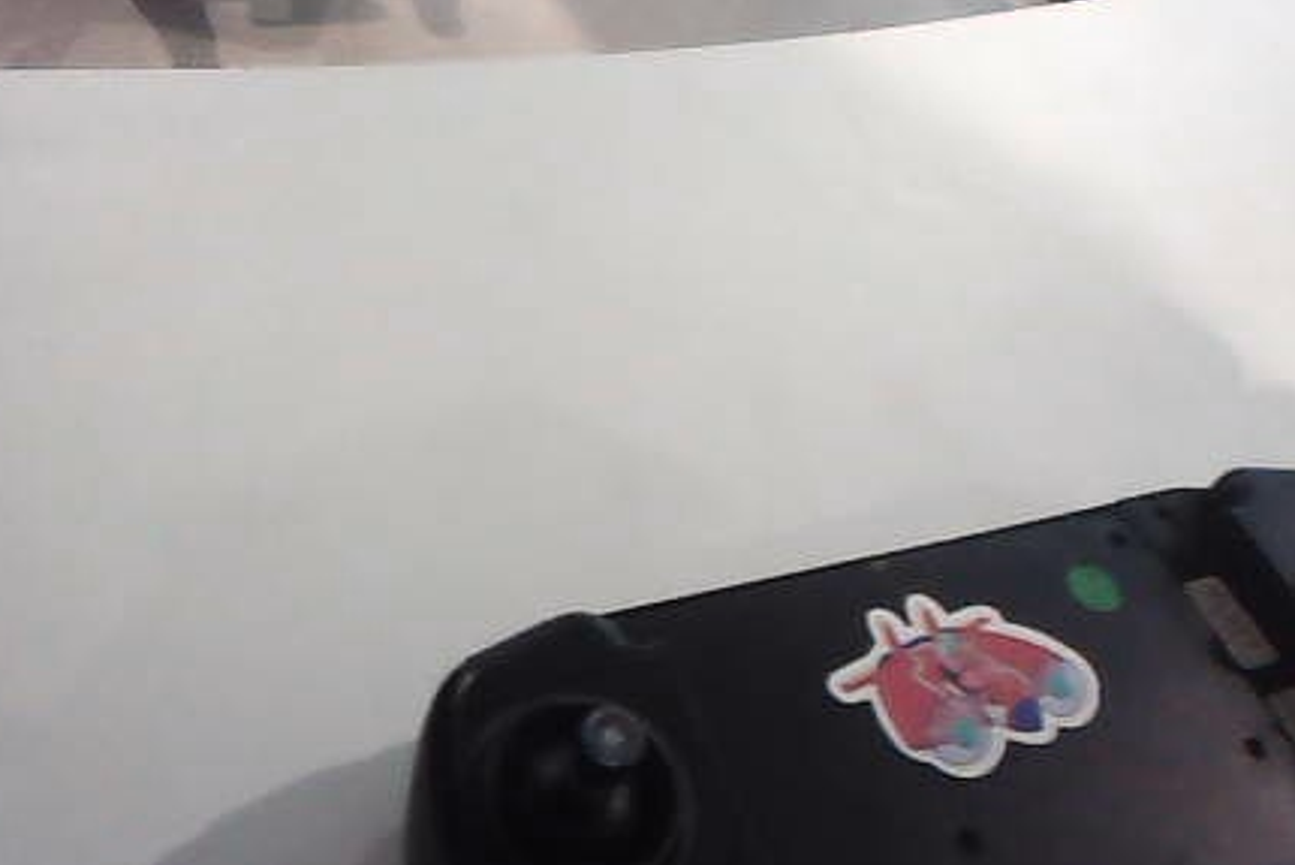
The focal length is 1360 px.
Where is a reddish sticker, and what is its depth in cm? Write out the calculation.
Location: (959, 685)
Opposite edges: (872, 644), (1056, 735)
Apparent size = sqrt((1056 - 872)**2 + (735 - 644)**2) = 205 px
Real size ~ 3.7 cm
Depth = focal length * real size / apparent size = 1360 * 3.7 / 205 = 24.5 cm
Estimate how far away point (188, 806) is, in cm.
23.5
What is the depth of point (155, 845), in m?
0.23
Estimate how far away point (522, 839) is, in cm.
20.5
